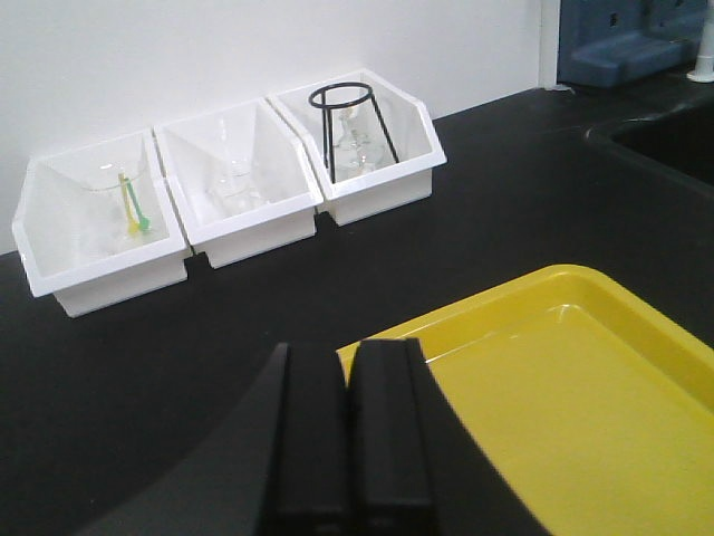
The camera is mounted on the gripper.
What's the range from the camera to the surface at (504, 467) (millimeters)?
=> 390 millimeters
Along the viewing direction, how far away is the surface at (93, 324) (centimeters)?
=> 59.2 centimeters
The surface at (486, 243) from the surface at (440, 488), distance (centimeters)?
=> 54.9 centimeters
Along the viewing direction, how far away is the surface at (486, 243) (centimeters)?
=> 60.4 centimeters
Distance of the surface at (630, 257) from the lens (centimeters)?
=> 55.0 centimeters
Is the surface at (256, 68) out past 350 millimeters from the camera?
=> Yes
